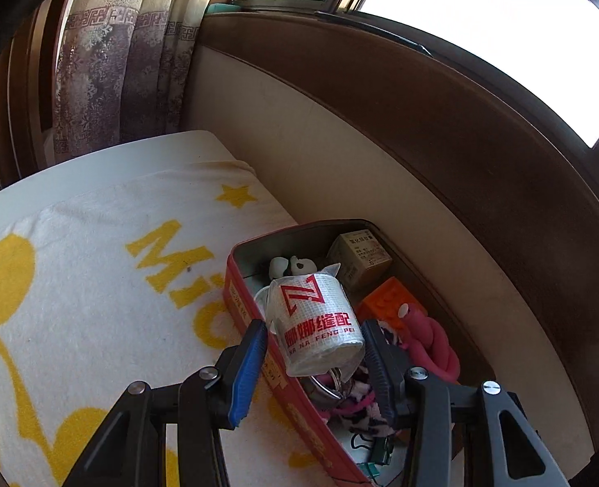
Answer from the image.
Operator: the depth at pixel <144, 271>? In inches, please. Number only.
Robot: 8.6
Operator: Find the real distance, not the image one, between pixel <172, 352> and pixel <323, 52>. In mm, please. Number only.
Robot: 370
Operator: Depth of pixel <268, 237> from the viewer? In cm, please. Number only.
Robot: 22.2
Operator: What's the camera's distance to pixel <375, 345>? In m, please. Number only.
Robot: 0.091
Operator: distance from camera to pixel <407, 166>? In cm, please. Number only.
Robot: 22.7
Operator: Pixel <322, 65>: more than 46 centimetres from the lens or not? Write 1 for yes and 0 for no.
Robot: 0
